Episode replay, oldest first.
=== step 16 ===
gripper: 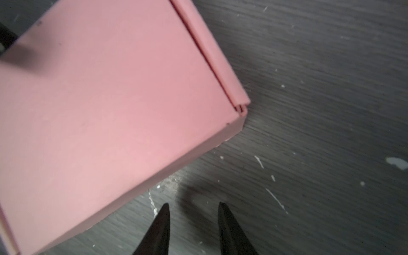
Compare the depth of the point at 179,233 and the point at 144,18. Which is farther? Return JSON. {"result": "point at 179,233"}
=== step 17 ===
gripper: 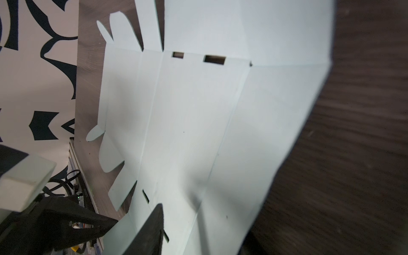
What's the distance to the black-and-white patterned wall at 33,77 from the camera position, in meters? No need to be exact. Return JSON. {"result_m": 0.46}
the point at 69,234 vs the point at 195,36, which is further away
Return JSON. {"result": "point at 69,234"}
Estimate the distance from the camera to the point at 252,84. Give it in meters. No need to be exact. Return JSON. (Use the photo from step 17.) {"result_m": 0.07}
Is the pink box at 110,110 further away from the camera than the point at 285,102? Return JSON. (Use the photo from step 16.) {"result": false}
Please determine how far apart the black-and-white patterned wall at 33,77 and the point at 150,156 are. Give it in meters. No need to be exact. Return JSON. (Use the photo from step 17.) {"result_m": 0.61}
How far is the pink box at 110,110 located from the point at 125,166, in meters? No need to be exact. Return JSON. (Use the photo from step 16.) {"result_m": 0.03}
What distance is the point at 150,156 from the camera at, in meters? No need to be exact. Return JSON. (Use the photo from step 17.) {"result_m": 0.15}
